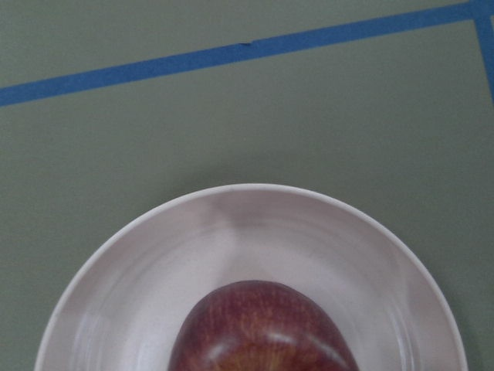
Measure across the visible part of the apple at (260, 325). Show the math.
Actual size ≈ 6.2 cm
Edge pixels: (182, 325), (335, 325)
Size in pixels = 335 - 182 = 153 px
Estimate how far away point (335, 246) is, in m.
0.183
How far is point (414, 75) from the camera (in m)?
0.196
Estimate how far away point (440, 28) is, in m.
0.197
